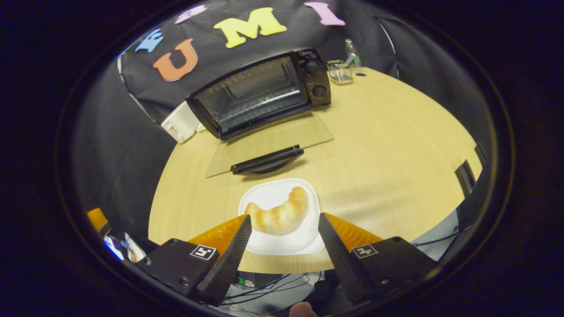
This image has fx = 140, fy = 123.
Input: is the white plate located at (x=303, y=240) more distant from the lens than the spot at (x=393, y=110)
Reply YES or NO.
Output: NO
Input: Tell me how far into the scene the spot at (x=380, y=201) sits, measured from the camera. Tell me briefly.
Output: 16.2 cm, roughly.
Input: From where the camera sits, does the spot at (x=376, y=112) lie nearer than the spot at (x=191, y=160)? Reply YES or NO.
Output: YES
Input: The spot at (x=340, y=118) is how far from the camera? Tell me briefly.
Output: Its depth is about 30.8 cm.
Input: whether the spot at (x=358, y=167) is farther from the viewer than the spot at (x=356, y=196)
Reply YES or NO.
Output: YES
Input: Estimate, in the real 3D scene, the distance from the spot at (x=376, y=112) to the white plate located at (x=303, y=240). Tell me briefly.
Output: It's about 35.5 cm.
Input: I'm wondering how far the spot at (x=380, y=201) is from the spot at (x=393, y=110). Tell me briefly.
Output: It's about 28.1 cm.
